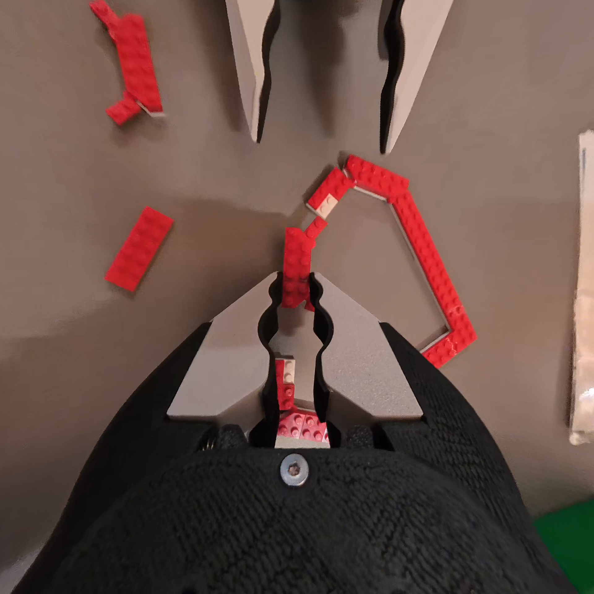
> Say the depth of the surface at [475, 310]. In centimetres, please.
20.6 centimetres
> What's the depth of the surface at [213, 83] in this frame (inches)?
6.1 inches
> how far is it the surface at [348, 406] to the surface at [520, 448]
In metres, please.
0.261 metres
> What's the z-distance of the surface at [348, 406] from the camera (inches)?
2.6 inches
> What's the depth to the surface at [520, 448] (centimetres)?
22.0 centimetres
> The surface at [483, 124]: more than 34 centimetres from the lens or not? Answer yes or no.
no
